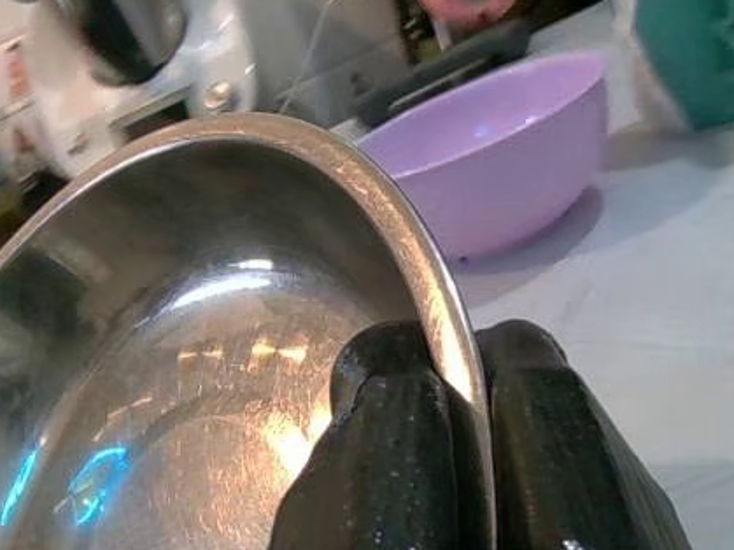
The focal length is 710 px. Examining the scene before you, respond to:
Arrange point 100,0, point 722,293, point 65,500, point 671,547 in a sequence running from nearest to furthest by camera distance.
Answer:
point 671,547
point 65,500
point 722,293
point 100,0

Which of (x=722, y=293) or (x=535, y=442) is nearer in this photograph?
(x=535, y=442)

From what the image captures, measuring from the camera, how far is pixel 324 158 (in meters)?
0.110

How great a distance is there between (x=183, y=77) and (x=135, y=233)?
0.810 metres

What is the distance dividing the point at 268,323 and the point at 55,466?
0.232ft

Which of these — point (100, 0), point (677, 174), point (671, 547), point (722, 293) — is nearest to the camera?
point (671, 547)

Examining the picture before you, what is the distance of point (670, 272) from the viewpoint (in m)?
0.272

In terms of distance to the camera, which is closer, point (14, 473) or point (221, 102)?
point (14, 473)

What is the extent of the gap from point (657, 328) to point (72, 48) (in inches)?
36.77

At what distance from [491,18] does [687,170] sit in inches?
19.71

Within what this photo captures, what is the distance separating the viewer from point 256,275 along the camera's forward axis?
0.526 feet

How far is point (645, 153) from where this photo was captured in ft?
1.247

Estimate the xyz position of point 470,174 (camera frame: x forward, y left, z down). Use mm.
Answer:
(283, -41, -40)

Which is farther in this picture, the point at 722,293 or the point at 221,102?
the point at 221,102

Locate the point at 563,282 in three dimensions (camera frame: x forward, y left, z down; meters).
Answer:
(0.303, -0.085, 0.003)

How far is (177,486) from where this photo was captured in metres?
0.152

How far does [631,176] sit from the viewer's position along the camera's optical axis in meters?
0.364

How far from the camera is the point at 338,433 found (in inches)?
2.83

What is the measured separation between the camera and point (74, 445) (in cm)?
17.7

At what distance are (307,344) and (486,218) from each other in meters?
0.170

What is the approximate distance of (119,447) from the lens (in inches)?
6.64

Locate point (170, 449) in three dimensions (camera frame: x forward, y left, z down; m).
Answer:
(0.158, 0.043, 0.038)

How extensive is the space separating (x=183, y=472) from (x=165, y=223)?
54mm
